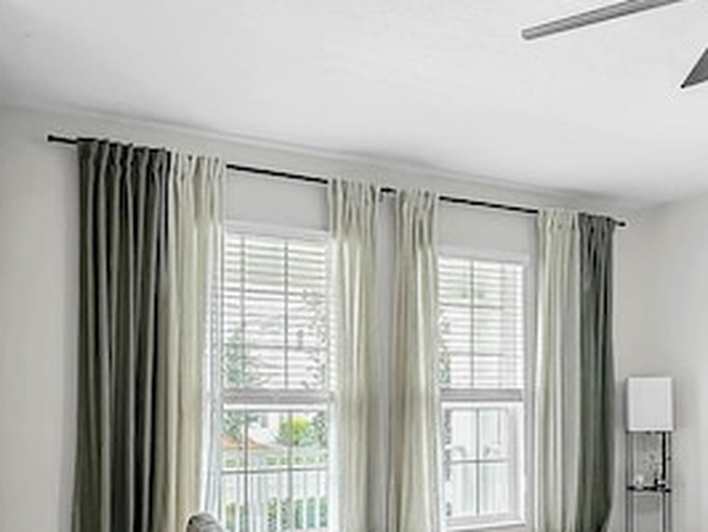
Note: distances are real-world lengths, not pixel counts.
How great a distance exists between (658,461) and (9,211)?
449 centimetres

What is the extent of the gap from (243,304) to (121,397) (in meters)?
0.88

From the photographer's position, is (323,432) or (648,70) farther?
(323,432)

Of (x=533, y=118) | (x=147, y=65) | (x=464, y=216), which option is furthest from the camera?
(x=464, y=216)

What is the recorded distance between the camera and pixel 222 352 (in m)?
3.73

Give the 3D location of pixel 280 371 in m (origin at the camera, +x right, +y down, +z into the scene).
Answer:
(-0.42, 0.60, 3.92)

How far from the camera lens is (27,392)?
3219 millimetres

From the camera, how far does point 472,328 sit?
4.70 metres

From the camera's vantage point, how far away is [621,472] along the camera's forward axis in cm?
512

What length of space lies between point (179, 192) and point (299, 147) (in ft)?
2.62

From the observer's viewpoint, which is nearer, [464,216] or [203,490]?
[203,490]

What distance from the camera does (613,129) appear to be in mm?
4018

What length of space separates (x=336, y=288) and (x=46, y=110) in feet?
5.66

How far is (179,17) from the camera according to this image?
9.07 feet

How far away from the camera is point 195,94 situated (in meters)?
3.41

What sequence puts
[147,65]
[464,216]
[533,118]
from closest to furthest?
[147,65], [533,118], [464,216]

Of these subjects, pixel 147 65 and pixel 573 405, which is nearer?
pixel 147 65

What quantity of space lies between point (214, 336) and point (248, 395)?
1.23 ft

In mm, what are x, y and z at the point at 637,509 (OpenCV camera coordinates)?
(1989, 1761, 5121)

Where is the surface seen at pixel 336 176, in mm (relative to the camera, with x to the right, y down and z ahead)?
(-126, -463, 4280)

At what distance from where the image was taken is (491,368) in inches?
186

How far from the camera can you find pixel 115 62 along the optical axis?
3.08 m

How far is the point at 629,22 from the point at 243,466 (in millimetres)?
2624
